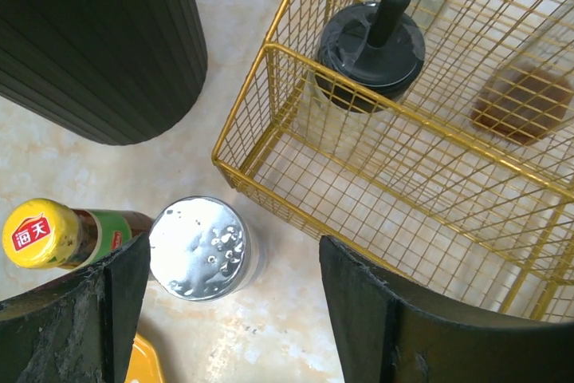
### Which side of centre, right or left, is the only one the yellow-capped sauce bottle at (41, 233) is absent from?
right

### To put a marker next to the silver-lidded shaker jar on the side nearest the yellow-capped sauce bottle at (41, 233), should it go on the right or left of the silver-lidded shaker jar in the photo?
left

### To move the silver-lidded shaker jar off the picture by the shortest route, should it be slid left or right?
left

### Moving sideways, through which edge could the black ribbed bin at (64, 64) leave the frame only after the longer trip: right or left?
right

